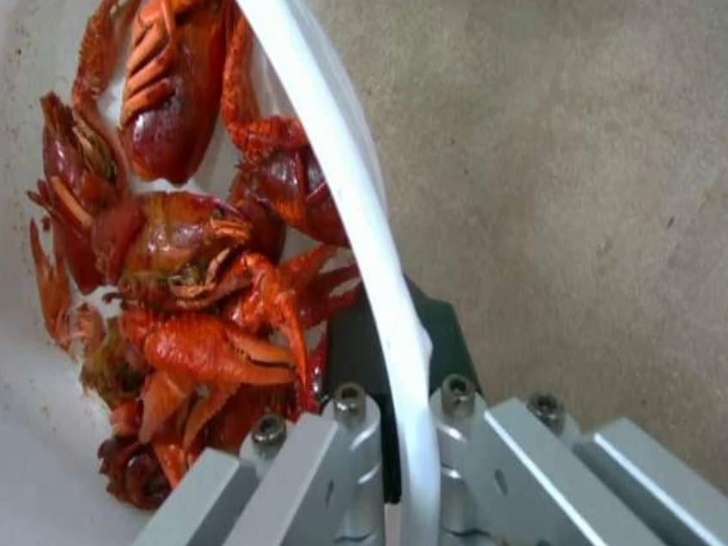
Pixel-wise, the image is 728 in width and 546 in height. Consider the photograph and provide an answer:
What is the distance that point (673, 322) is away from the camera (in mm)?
632

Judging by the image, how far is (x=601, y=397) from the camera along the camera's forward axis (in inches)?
27.32

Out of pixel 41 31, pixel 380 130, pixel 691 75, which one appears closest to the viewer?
pixel 41 31

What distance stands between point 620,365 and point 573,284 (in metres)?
0.12

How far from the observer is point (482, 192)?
0.73 m

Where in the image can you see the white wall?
[324, 124]

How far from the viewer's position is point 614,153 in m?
0.64

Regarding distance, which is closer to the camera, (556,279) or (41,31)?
(41,31)

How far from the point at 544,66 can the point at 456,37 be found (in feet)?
0.48

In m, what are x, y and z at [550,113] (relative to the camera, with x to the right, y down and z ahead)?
(0.297, -0.191, 0.668)

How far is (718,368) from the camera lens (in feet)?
2.06

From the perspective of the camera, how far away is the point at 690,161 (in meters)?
0.60

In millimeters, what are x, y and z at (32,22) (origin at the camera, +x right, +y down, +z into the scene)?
(-135, -77, 162)

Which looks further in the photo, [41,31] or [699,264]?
[699,264]

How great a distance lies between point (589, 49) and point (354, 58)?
38.9 cm

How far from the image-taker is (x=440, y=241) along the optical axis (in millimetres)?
772

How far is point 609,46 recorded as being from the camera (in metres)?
0.62

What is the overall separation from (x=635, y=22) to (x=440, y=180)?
12.91 inches
